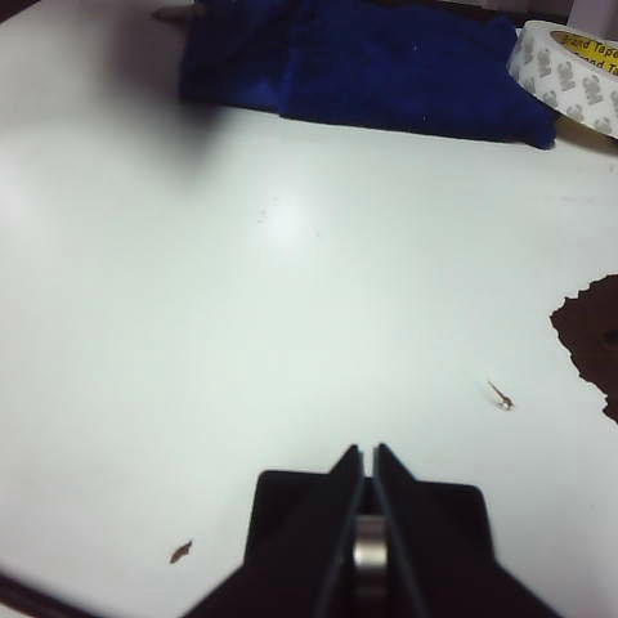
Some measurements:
- Work out how far the blue cloth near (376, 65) is from the camera's viewpoint.
A. 17cm B. 34cm
- B.
- Work out how far the USB flash drive is from the camera's viewpoint.
A. 7cm B. 4cm
- A.
- Work out how far the tape roll is from the camera's viewpoint.
A. 4cm B. 30cm C. 15cm D. 7cm
- B.
- The blue cloth is on the left or the right of the end effector?
A. left B. right
- B.
- Which way should you move, and how far in each direction, so you point directly at the tape roll?
A. right by 13cm, up by 2cm B. left by 13cm, down by 2cm C. right by 13cm, down by 2cm D. left by 13cm, up by 2cm
- A.
